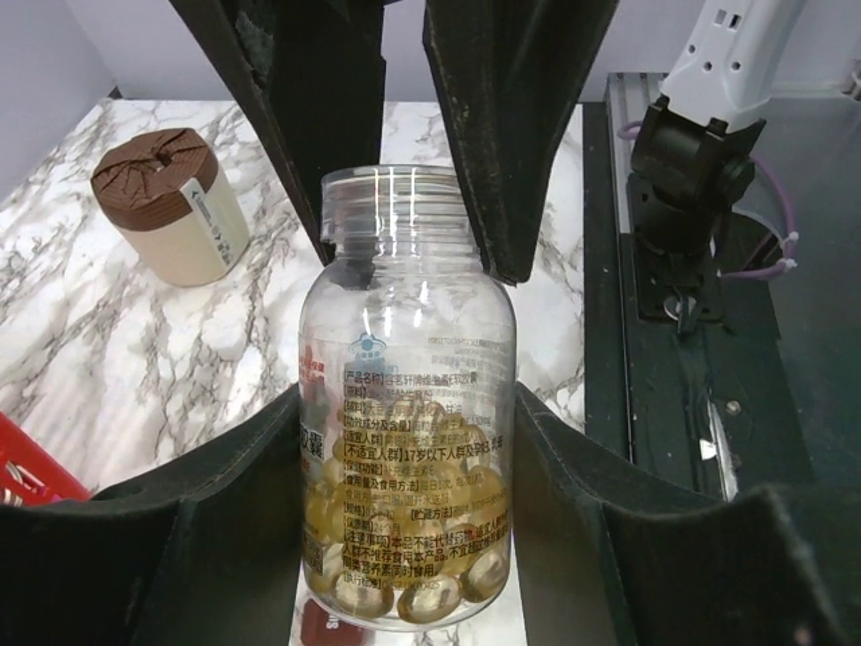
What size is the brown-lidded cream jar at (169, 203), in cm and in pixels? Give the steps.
True size: about 15.1 cm
Endpoints: (134, 137), (211, 281)
Apparent size = sqrt((211 - 134)^2 + (281 - 137)^2) = 163 px
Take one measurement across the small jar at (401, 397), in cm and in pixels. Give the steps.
True size: about 4.6 cm
Endpoints: (302, 397), (513, 397)
Apparent size = 513 - 302 = 211 px
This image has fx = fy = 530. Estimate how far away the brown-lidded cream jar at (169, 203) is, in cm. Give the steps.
Depth = focal length * true size / apparent size = 530 * 15.1 / 163 = 49.1 cm
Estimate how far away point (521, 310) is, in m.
0.484
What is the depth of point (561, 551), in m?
0.080
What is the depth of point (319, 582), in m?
0.112
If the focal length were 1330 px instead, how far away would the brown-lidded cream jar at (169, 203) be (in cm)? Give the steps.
Depth = focal length * true size / apparent size = 1330 * 15.1 / 163 = 123.2 cm
